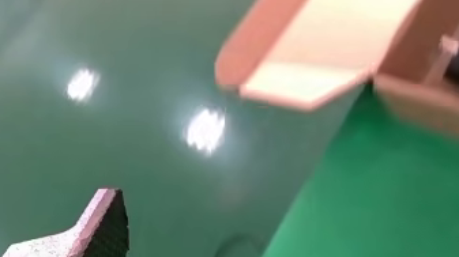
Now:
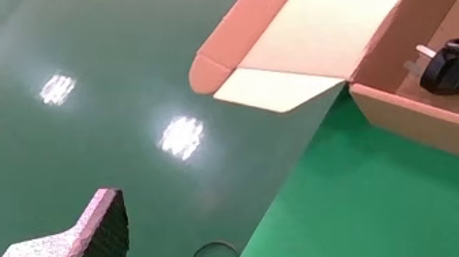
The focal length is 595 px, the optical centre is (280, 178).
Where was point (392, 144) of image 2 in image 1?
[415, 137]
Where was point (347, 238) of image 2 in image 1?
[371, 231]
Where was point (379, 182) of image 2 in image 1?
[402, 175]
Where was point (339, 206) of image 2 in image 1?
[362, 198]
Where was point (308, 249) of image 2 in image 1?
[332, 241]
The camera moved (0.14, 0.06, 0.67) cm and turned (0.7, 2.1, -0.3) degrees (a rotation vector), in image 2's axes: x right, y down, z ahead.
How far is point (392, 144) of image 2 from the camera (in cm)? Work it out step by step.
In image 1: (415, 137)
Lens distortion: small
Without the rotation = (415, 137) rotated by (-0.7, -2.1, 0.3) degrees = (392, 145)
Shift in y = 145 - 144 = 1 px, too small to triangulate
Depth ≈ 46.0 cm
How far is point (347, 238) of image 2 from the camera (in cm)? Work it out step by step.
In image 1: (371, 231)
Lens distortion: small
Without the rotation = (371, 231) rotated by (-0.7, -2.1, 0.3) degrees = (349, 238)
Shift in x = 349 - 347 = 2 px, too small to triangulate
Depth ≈ 44.1 cm
